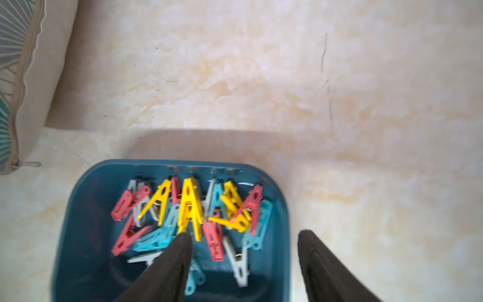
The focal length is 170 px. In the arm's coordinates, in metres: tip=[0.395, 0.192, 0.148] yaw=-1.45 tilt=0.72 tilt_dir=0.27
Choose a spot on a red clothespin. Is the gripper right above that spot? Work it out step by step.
Red clothespin: at (252, 202)
Where the gripper would land: (254, 218)
Gap right in the picture: about -0.003 m
Gap up in the picture: about 0.017 m
Picture right, in the arm's axes = (cos(yaw), sin(yaw)) = (cos(-1.45), sin(-1.45)) = (0.121, -0.993)
Picture up, in the arm's axes = (-sin(yaw), cos(yaw)) = (0.993, 0.121)
Move = gap right * picture right + gap up * picture up = -0.003 * (0.121, -0.993) + 0.017 * (0.993, 0.121) = (0.017, 0.005) m
Goal = tip + move = (0.395, 0.192) + (0.017, 0.005) = (0.412, 0.197) m
Distance to move = sqrt(0.017^2 + 0.005^2) = 0.018 m
Lined up (within 0.02 m)? 0.018 < 0.02, so yes
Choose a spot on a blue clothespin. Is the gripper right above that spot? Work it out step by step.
Blue clothespin: at (252, 241)
Where the gripper would land: (254, 218)
Gap right in the picture: about -0.004 m
Gap up in the picture: about -0.026 m
Picture right, in the arm's axes = (cos(yaw), sin(yaw)) = (cos(-1.45), sin(-1.45)) = (0.121, -0.993)
Picture up, in the arm's axes = (-sin(yaw), cos(yaw)) = (0.993, 0.121)
Move = gap right * picture right + gap up * picture up = -0.004 * (0.121, -0.993) + (-0.026) * (0.993, 0.121) = (-0.026, 0.001) m
Goal = tip + move = (0.395, 0.192) + (-0.026, 0.001) = (0.369, 0.193) m
Distance to move = sqrt((-0.026)^2 + 0.001^2) = 0.026 m
Lined up (within 0.02 m)? 0.026 >= 0.02, so no
